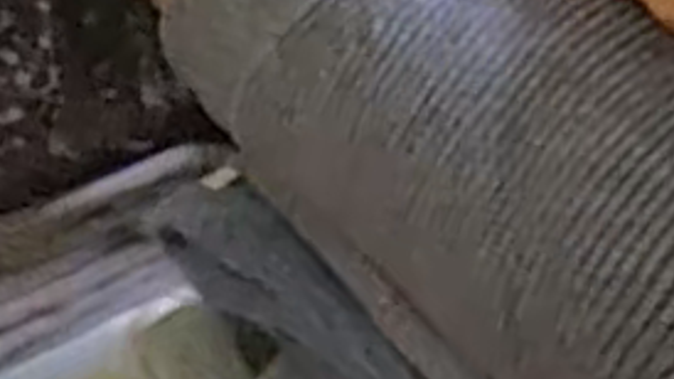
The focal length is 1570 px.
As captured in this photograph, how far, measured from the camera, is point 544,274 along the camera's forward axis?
475mm

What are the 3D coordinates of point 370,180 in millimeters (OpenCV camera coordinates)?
(11, -3, 528)

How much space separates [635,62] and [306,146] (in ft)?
0.383

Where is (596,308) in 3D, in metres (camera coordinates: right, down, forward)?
(0.075, 0.035, 0.461)

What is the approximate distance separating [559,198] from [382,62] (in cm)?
8.9

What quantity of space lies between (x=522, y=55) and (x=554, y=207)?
0.209 feet

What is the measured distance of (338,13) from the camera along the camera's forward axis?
556 mm

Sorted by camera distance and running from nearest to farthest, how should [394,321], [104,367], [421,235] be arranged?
[421,235]
[394,321]
[104,367]

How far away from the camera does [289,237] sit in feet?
2.014

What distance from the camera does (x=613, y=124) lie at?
19.34 inches

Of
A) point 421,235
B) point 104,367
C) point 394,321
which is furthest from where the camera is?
point 104,367

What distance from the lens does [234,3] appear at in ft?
1.943

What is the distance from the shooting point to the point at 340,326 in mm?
602

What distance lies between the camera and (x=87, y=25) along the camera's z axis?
2.736 feet

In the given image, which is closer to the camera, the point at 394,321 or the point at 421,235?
the point at 421,235

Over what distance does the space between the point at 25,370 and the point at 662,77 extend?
39.2cm

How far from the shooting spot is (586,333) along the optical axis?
1.517 feet

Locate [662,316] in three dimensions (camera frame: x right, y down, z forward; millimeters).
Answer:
(91, 35, 447)

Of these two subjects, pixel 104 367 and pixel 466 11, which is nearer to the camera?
pixel 466 11

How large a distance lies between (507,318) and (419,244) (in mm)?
47

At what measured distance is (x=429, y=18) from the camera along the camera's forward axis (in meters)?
0.540

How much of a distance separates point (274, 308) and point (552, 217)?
0.170 meters
